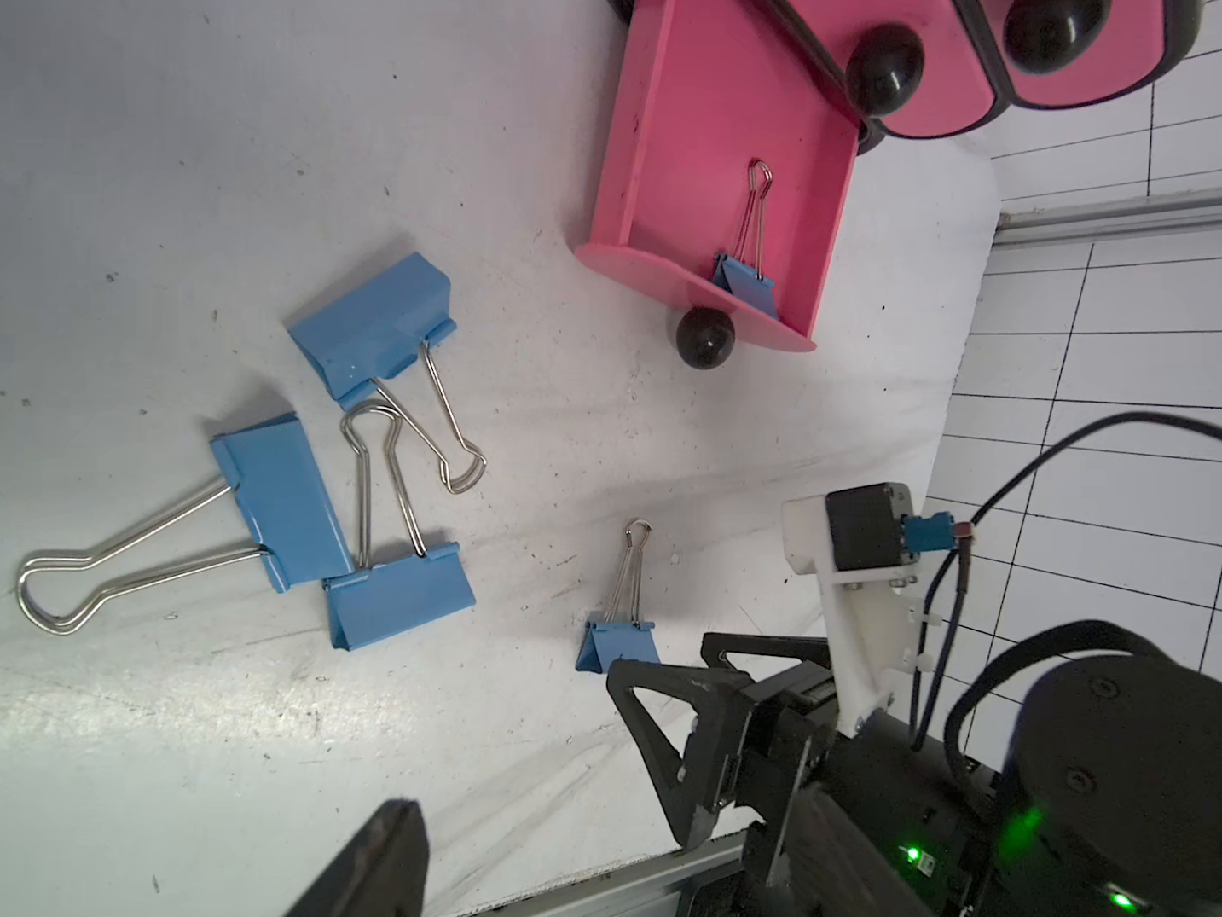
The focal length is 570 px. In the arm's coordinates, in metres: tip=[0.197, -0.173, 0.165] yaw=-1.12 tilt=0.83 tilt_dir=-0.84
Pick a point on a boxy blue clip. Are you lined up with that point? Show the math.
Boxy blue clip: pixel (387, 600)
Where the gripper would land if it went straight down: (275, 577)
Error right in the picture ≈ 0.035 m
Error up in the picture ≈ -0.018 m
Picture right, in the arm's axes = (cos(yaw), sin(yaw)) = (cos(-1.12), sin(-1.12)) = (0.436, -0.900)
Picture up, in the arm's axes = (-sin(yaw), cos(yaw)) = (0.900, 0.436)
Move = error right × picture right + error up × picture up = 0.035 × (0.436, -0.900) + (-0.018) × (0.900, 0.436) = (-0.001, -0.039) m
Target = tip + move = (0.197, -0.173) + (-0.001, -0.039) = (0.196, -0.212) m
Length of the move = √((-0.001)² + (-0.039)²) = 0.039 m
Lined up (within 0.02 m)? 0.039 ≥ 0.02, so no
